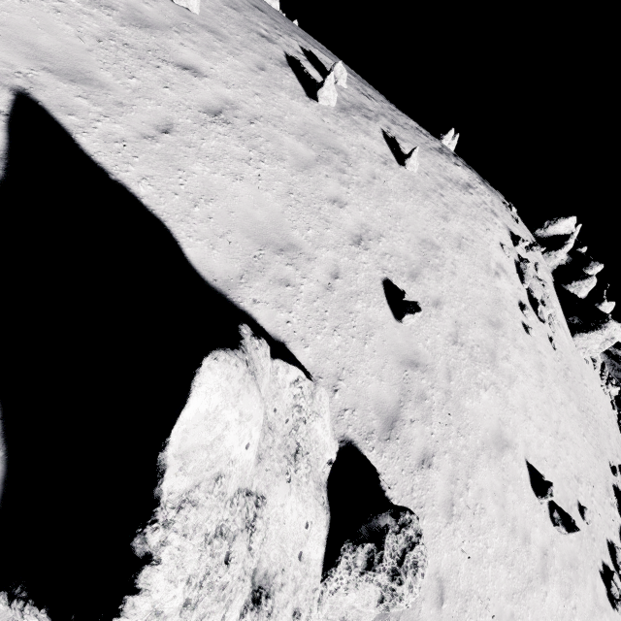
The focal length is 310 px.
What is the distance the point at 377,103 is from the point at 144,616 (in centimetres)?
1611

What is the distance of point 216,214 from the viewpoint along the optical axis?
5.44 metres

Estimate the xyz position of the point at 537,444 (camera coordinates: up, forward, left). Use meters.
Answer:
(-4.32, 9.99, -7.29)

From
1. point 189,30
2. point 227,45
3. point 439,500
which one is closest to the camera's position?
point 439,500

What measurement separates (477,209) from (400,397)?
41.3ft

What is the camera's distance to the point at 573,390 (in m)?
15.3

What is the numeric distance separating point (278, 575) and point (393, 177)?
1040 centimetres

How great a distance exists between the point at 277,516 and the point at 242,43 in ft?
34.6

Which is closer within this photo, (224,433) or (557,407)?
(224,433)

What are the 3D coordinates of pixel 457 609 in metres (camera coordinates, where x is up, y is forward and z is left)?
(-5.29, 5.48, -2.60)

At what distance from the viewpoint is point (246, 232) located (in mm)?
5695

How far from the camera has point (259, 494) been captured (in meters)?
3.07

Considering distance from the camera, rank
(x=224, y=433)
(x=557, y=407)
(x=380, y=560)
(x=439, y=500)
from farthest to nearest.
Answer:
(x=557, y=407)
(x=439, y=500)
(x=380, y=560)
(x=224, y=433)

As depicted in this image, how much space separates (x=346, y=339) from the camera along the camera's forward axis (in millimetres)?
6227

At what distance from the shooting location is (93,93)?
4961mm

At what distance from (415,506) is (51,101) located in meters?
8.87

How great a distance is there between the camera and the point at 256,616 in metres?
2.82

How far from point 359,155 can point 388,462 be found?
830cm

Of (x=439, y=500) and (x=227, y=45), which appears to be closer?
(x=439, y=500)

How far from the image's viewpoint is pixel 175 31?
6.75 meters

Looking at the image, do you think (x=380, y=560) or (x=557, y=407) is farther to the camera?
(x=557, y=407)

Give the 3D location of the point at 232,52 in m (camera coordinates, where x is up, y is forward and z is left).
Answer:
(6.37, 7.67, 1.93)

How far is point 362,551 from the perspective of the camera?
4148mm
